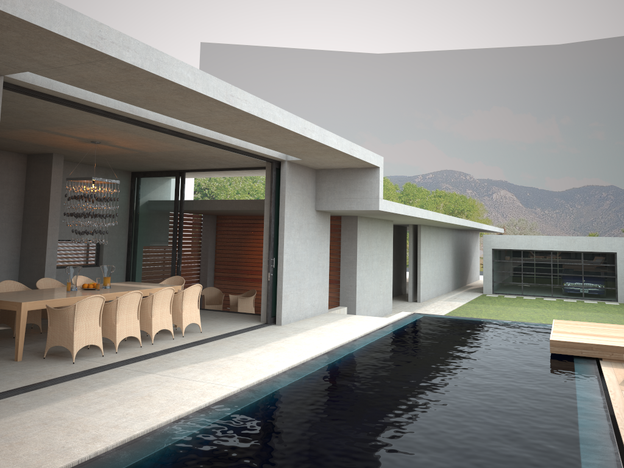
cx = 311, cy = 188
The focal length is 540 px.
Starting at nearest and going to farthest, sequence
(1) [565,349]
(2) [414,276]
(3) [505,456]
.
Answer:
(3) [505,456]
(1) [565,349]
(2) [414,276]

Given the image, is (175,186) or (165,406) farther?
(175,186)

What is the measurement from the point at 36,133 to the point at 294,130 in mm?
4142

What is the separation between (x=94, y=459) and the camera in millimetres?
4132

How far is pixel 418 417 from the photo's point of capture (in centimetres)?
531

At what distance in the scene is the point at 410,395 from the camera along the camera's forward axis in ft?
19.8

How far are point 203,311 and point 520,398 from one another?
305 inches

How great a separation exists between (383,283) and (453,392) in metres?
10.3

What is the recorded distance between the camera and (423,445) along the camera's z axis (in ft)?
15.0

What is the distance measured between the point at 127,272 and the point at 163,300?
5264mm

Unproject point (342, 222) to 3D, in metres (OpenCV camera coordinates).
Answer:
(0.84, 0.91, 14.68)

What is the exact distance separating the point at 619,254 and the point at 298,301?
58.9 feet

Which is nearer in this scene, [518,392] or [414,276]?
[518,392]

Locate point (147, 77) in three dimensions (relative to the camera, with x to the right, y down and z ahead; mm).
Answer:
(-1622, -1103, 5318)

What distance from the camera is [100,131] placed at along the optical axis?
326 inches

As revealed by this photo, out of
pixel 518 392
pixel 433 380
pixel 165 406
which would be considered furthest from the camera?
pixel 433 380

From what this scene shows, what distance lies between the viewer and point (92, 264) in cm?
1261

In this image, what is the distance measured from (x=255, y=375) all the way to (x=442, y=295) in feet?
59.8

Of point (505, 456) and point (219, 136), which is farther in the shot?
point (219, 136)

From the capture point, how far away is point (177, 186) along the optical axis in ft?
42.4

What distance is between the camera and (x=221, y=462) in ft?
13.6

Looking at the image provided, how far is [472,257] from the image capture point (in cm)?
3216

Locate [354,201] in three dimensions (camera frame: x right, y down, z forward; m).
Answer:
(0.92, 0.27, 11.67)
